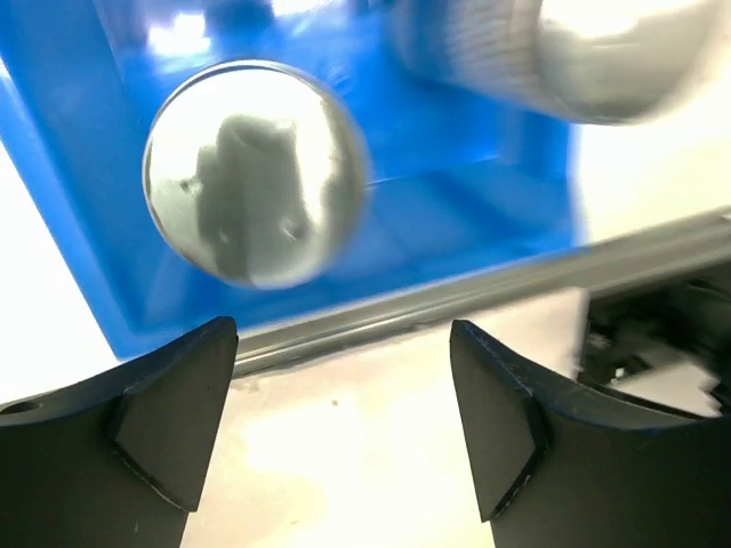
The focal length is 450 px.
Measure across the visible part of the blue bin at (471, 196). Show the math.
True size ≈ 23.9 cm
Edges: (23, 179), (565, 179)
Size in the image = 565 - 23 = 542 px
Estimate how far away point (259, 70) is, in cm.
10.6
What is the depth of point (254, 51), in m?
0.234
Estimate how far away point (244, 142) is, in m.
0.111
